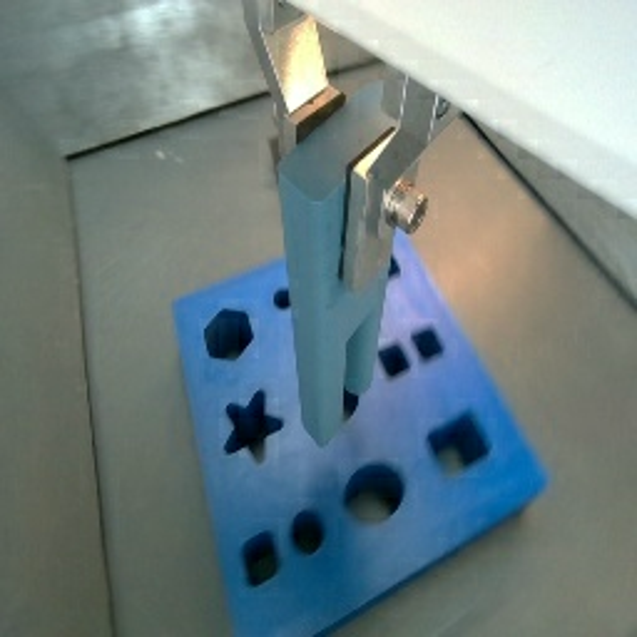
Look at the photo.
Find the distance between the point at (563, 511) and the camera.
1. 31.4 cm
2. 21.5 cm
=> 1
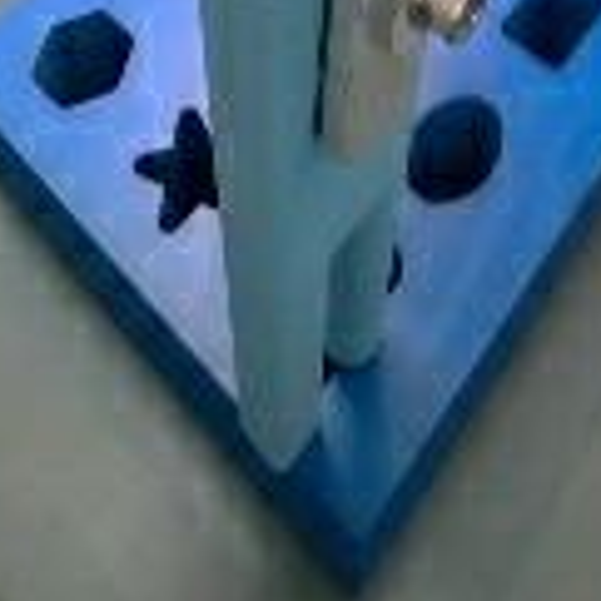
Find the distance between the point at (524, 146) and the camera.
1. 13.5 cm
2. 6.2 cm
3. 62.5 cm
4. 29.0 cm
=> 4
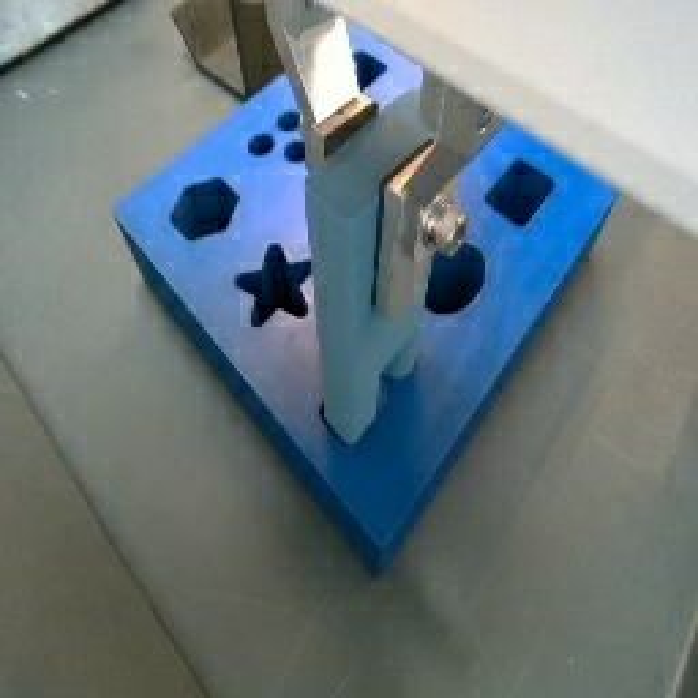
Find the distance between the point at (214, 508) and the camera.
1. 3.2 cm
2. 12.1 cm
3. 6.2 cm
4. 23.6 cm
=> 4
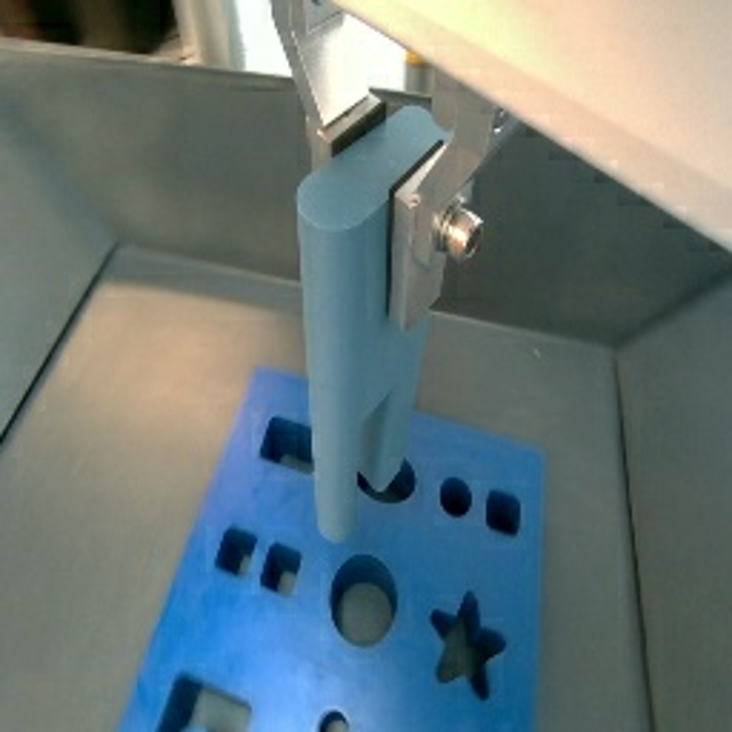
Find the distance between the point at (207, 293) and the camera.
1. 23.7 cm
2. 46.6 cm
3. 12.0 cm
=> 2
